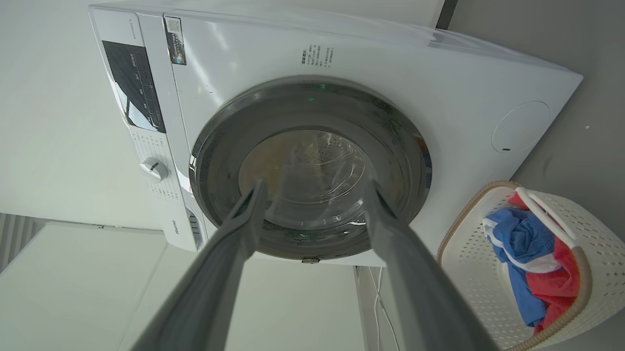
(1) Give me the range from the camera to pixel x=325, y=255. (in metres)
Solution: 0.647 metres
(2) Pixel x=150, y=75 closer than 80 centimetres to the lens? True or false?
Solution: true
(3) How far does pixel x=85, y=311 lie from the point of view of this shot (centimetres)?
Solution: 112.4 centimetres
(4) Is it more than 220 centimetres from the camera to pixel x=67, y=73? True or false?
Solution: false
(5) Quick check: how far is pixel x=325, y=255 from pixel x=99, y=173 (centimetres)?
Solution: 148.5 centimetres
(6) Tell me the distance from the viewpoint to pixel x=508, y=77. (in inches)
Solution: 15.5 inches
